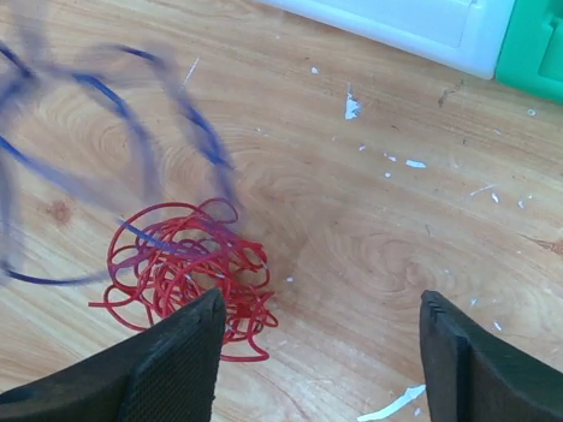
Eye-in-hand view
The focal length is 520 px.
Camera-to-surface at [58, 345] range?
11.4 inches.
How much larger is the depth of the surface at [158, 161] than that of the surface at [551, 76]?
4.1 inches.
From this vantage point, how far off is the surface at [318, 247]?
9.5 inches.
